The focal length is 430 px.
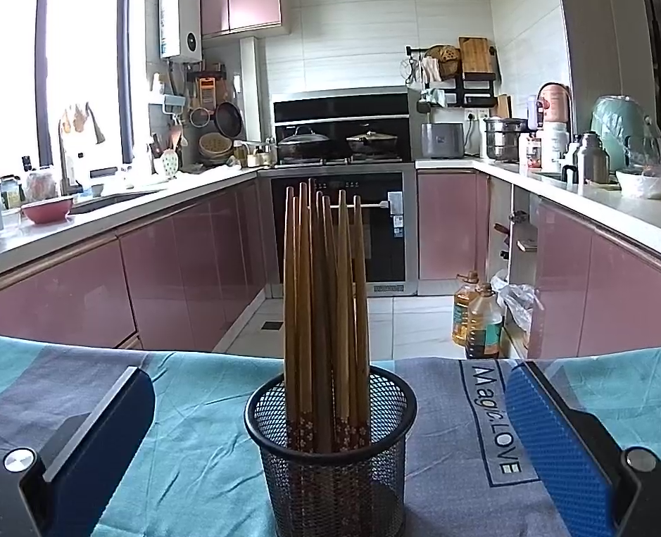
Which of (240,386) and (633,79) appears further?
(633,79)

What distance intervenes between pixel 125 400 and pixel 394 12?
2.989m

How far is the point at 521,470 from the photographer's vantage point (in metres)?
0.258

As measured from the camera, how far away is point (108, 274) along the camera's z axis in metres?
1.064

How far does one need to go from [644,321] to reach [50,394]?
883 mm

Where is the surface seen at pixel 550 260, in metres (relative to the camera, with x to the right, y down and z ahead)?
(0.658, -0.020, 1.182)

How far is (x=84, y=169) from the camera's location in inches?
61.93

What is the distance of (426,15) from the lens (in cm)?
246.5

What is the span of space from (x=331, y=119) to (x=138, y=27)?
1.309 m

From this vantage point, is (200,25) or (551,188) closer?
(551,188)

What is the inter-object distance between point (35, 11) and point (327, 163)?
1736 millimetres

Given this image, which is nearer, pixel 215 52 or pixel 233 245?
pixel 233 245

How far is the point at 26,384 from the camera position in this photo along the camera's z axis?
379mm

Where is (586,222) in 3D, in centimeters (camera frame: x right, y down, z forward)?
(59.7, -10.3, 88.2)

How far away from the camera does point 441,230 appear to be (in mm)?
2333

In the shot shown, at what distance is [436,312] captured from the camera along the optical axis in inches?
88.75

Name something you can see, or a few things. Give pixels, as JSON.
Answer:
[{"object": "black mesh holder", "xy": [333, 475]}]

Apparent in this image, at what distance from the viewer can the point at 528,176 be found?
1.338m
